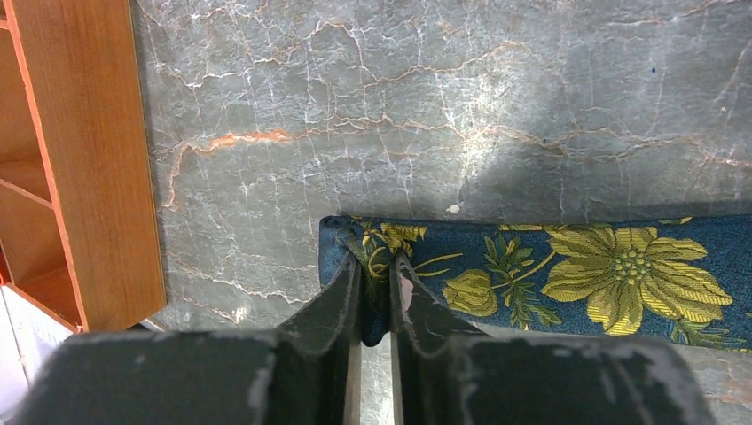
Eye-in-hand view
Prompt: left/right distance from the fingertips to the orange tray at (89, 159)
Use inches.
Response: 5.8 in left, roughly.

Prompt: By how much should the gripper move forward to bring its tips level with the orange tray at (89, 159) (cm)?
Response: The orange tray at (89, 159): 6.6 cm.

